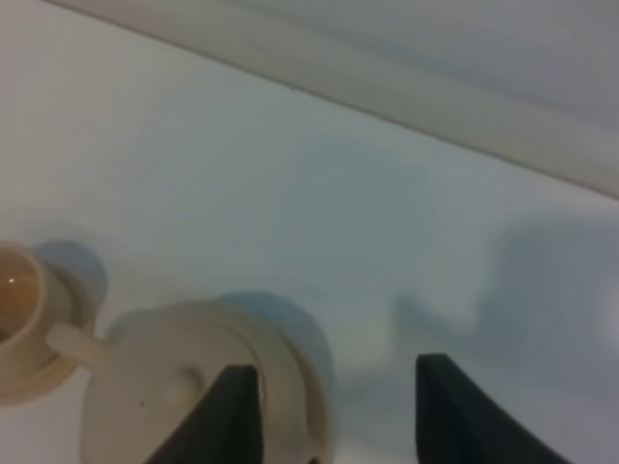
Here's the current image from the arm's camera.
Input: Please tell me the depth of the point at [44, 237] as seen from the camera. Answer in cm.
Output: 32.0
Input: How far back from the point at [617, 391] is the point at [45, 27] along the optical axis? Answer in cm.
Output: 9.4
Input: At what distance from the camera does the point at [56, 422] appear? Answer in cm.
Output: 27.8
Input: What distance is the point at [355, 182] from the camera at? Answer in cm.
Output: 33.8
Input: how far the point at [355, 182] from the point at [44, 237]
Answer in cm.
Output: 16.6
